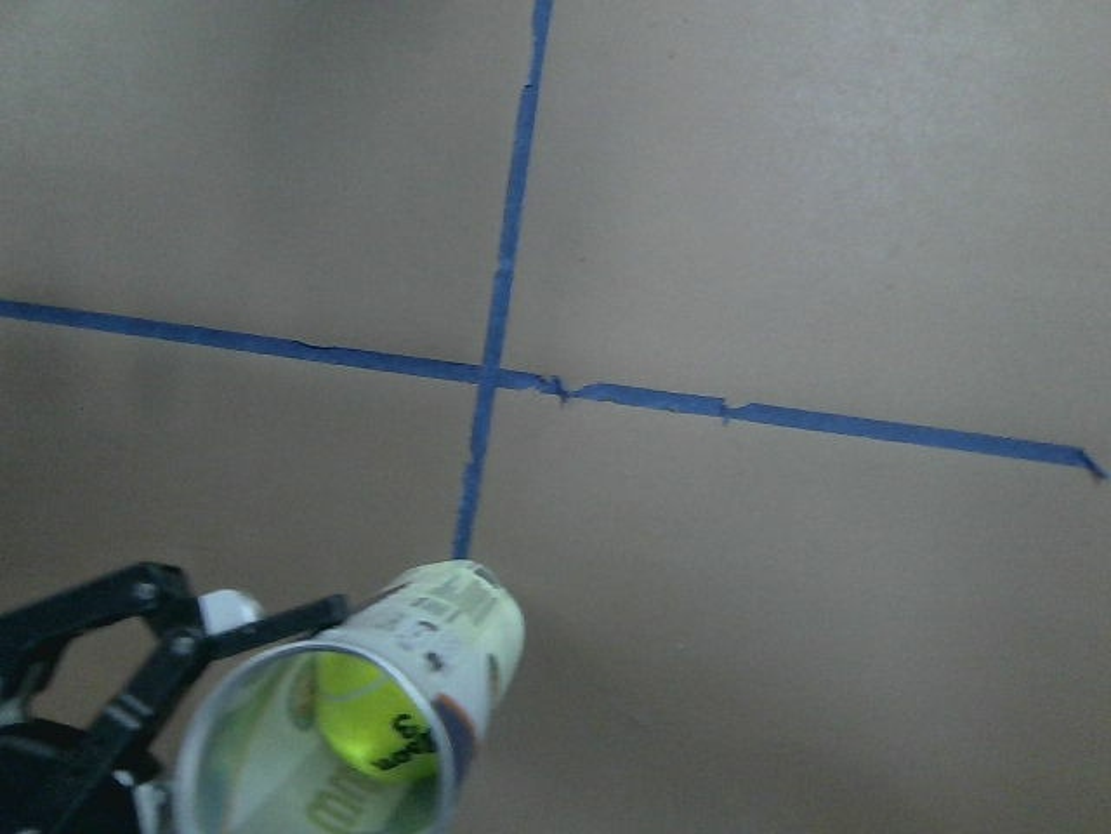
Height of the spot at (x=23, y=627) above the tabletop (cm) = 20.9
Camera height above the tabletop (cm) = 42.4
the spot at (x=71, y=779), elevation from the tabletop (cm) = 21.6
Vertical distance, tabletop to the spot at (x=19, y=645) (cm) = 21.0
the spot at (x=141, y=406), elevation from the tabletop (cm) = 0.0
